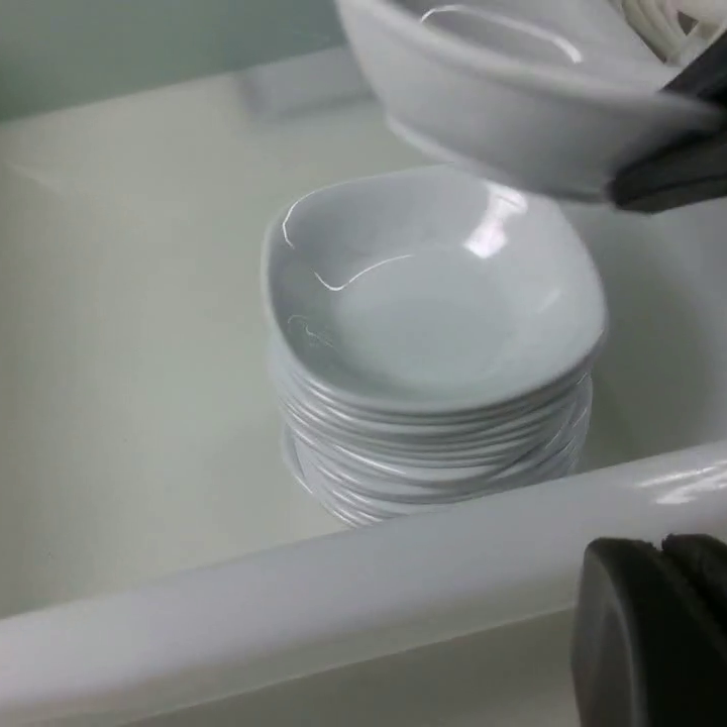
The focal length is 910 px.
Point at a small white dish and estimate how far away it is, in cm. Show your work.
Pixel: (434, 286)
Opposite edges: (269, 318), (592, 264)
Size in the image = √((592 - 269)² + (318 - 264)²) = 327 px
Actual size ≈ 12.6 cm
Distance from the camera = focal length × actual size / size in the image = 910 × 12.6 / 327 = 35.1 cm
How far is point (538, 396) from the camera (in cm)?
32.3
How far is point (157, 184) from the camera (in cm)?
61.2
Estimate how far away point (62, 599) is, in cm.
43.5
